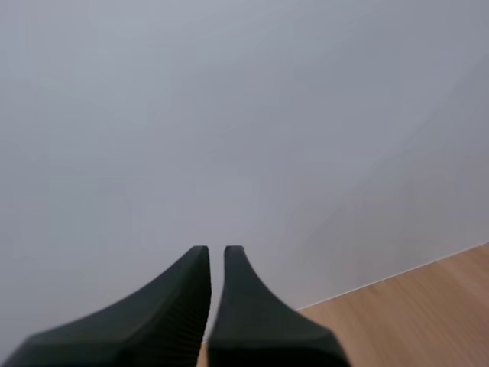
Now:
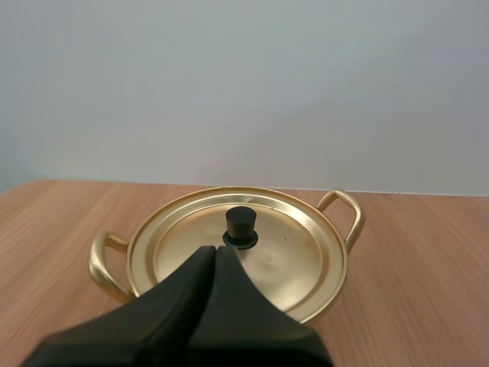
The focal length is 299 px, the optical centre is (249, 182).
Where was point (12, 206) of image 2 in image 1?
out of view
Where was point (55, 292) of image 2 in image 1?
out of view
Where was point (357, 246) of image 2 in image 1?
out of view
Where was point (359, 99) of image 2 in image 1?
[326, 241]
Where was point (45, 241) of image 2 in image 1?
out of view
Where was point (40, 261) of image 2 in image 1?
out of view
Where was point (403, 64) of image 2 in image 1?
[353, 210]
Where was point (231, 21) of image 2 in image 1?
[205, 238]
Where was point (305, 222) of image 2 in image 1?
out of view
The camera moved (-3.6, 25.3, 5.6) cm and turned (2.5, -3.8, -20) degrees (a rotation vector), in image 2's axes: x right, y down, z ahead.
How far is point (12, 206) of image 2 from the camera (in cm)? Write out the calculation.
Match in image 1: out of view, so can't triangulate
Depth by eye ≈ 38.7 cm
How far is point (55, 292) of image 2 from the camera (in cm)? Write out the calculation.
Match in image 1: out of view, so can't triangulate
Depth by eye ≈ 27.2 cm
